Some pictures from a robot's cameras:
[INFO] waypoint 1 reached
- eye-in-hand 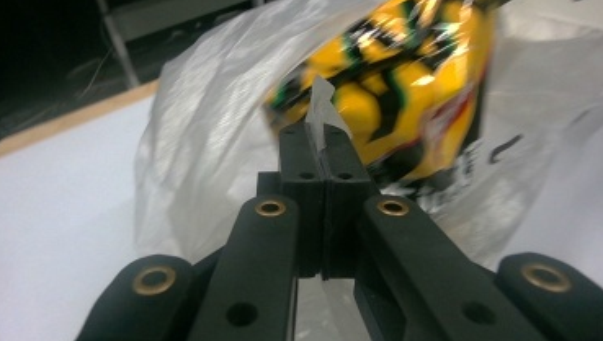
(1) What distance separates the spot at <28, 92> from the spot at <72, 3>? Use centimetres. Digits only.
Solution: 46.7
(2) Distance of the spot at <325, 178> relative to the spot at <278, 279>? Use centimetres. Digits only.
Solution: 3.4
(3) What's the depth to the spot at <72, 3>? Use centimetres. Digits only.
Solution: 159.4
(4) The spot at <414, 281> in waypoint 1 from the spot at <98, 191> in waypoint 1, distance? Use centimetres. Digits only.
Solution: 33.1
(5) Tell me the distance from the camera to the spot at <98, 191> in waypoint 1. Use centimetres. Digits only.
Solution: 31.8
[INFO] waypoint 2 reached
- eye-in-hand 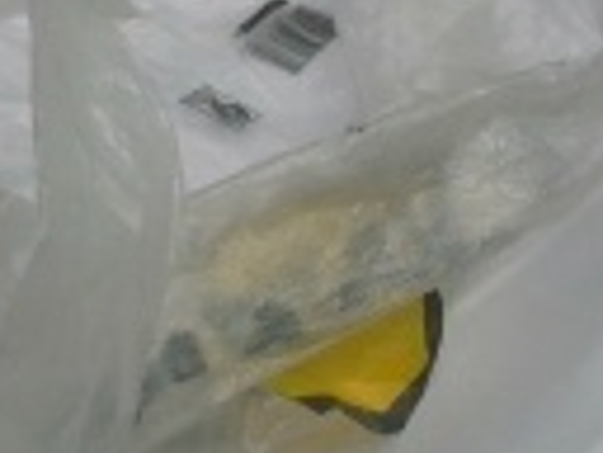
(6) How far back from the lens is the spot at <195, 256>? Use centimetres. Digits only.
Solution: 19.2
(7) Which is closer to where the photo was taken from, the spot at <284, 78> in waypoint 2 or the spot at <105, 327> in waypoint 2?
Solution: spot at <105, 327> in waypoint 2
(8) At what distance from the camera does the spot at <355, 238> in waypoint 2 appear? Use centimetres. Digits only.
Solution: 20.5
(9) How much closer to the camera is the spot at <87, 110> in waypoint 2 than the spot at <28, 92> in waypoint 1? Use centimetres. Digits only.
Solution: 134.5
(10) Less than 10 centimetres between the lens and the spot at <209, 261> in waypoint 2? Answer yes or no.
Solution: No
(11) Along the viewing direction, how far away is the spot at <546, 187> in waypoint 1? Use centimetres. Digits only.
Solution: 30.4
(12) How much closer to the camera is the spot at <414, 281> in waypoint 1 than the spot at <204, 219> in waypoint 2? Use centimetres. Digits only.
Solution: 13.5
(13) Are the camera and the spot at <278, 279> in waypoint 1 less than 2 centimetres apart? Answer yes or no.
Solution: No
